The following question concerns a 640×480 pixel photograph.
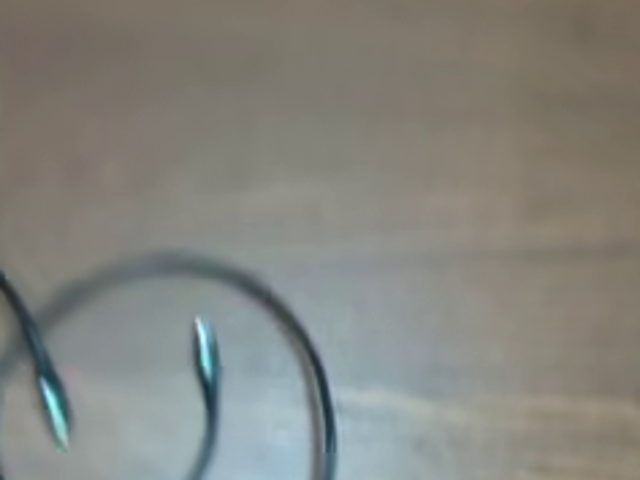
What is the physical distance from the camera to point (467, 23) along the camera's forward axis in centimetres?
57.9

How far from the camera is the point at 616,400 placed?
1.639 ft

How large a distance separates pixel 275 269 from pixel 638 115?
0.902 feet

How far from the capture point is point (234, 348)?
1.503 feet

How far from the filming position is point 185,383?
445 millimetres

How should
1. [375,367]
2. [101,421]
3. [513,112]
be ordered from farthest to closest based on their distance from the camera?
1. [513,112]
2. [375,367]
3. [101,421]

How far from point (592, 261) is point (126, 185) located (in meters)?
0.277

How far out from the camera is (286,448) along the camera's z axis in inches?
17.46

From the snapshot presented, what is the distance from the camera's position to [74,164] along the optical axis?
478mm

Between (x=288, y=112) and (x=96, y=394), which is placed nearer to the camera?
(x=96, y=394)

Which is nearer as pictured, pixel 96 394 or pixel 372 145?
pixel 96 394

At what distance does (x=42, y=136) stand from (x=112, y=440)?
0.167m

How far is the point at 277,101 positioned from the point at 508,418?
0.224m

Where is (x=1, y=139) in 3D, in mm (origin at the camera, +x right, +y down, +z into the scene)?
(-166, -51, 474)

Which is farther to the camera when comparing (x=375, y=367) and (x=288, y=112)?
(x=288, y=112)

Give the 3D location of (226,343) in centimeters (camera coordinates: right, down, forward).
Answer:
(-4.8, 5.4, 45.9)

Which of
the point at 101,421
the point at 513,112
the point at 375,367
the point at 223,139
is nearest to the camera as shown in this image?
the point at 101,421

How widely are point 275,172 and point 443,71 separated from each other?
0.133m

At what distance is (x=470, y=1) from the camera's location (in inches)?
23.09

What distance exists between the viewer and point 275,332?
18.38 inches

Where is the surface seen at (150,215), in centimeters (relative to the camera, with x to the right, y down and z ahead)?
(-8.9, -1.2, 47.6)

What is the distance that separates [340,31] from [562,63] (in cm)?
15.0

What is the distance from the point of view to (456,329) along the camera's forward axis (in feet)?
1.617
